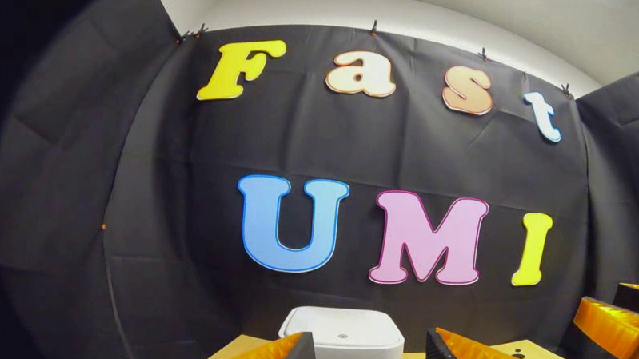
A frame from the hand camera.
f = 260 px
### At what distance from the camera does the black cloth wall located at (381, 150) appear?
Approx. 751 millimetres.

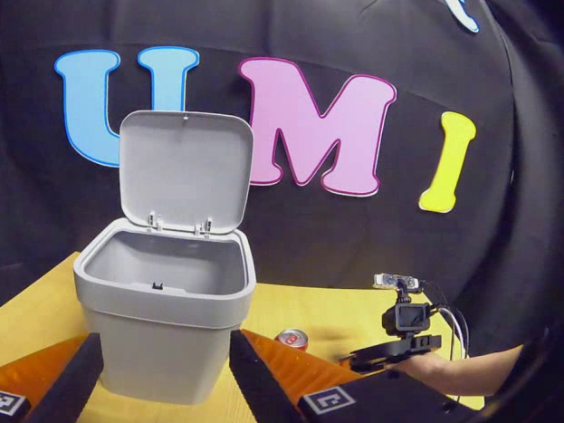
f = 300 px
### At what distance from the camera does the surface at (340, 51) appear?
Approx. 542 millimetres.

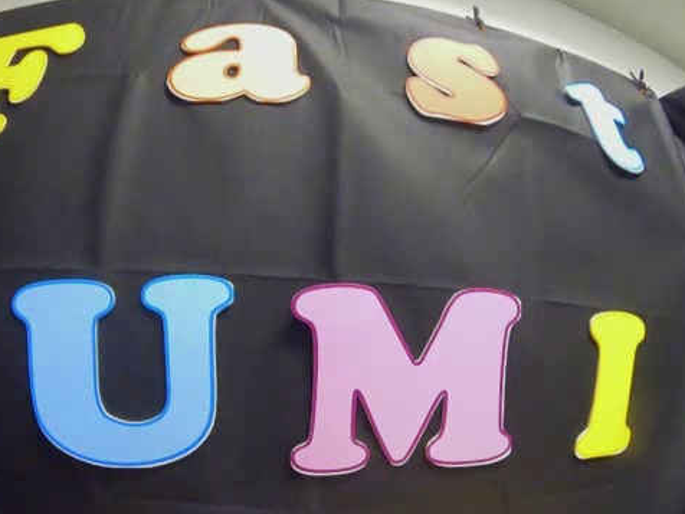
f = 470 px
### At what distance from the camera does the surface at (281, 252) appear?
Approx. 658 millimetres.

